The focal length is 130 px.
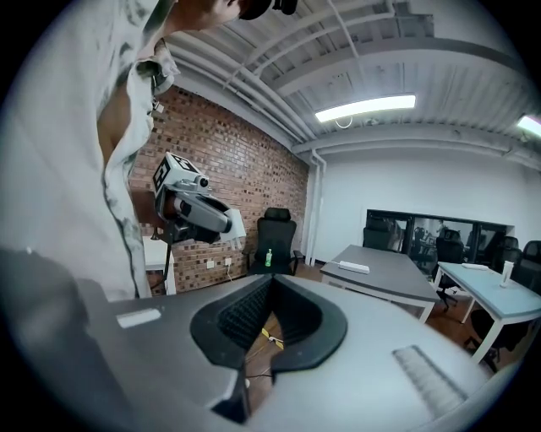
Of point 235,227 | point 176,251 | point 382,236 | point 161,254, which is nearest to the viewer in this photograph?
point 235,227

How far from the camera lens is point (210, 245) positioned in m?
1.355

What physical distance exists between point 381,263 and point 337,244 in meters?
1.491

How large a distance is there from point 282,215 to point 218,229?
144.8 centimetres

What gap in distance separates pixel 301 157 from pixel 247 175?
55.71 inches

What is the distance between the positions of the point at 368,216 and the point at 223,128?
2.647 metres

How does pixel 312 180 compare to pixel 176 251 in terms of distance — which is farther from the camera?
pixel 312 180

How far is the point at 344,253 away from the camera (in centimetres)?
117.4

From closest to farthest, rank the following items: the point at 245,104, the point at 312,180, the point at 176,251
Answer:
the point at 176,251, the point at 245,104, the point at 312,180

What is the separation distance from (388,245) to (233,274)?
248.5cm

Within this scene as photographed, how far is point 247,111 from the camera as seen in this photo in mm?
1497

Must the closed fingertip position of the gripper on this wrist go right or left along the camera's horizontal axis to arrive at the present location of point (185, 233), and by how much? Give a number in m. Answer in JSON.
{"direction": "left", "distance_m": 0.145}

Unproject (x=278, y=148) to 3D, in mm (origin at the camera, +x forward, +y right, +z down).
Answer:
(2061, 101, -1120)

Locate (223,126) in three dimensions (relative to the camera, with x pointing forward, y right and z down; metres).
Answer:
(1.310, -0.590, -1.035)

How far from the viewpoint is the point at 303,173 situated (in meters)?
2.735

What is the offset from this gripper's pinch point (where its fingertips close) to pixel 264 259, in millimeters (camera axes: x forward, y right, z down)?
(1392, -96, 517)

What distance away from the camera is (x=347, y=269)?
0.773m

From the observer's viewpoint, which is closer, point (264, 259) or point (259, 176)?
point (264, 259)

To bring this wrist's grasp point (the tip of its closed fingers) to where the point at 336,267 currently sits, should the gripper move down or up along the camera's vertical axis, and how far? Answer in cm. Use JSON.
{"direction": "down", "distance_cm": 34.1}

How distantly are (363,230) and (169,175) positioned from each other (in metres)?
2.624

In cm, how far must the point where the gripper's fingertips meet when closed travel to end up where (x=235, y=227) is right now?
7.5

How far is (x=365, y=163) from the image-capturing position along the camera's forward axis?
6.738ft

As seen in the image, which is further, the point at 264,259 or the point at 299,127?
the point at 299,127

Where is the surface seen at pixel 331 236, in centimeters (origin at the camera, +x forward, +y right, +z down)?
(240.9, 118.9, 48.2)

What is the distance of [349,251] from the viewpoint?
1264mm

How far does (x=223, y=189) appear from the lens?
142.3 centimetres

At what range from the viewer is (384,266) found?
32.14 inches
